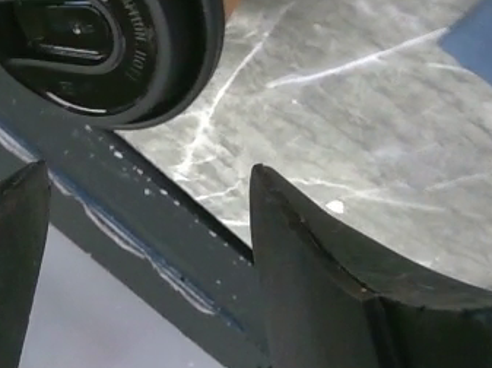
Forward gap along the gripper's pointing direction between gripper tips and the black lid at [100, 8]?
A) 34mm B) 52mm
B) 52mm

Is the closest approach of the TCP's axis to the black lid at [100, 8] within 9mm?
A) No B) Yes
A) No

